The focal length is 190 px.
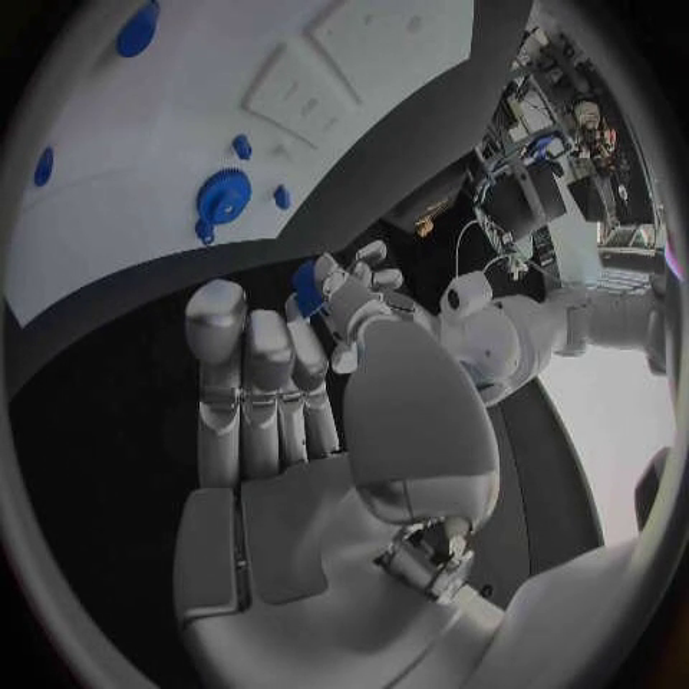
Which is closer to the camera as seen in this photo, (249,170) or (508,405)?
(249,170)

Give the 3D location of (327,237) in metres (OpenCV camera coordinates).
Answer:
(-0.031, -0.235, 0.498)

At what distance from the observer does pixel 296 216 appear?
310 mm

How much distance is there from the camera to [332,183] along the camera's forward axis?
0.280 metres

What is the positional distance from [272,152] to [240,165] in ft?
0.113

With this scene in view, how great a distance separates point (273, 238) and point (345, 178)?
0.515 feet

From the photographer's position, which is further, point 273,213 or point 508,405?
point 508,405

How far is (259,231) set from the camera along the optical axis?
0.268 m

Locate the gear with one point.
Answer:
(221, 193)

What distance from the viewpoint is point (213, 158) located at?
117 mm

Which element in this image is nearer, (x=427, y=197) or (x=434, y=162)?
(x=434, y=162)

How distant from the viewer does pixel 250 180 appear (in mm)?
170

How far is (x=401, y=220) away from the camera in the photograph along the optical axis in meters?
1.251

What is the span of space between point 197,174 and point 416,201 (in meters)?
1.346

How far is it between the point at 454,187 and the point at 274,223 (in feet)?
4.643

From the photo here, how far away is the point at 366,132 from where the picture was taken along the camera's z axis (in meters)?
0.204

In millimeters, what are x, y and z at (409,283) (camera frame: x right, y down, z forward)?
(1027, -712, 2654)

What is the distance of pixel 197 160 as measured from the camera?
0.106 meters
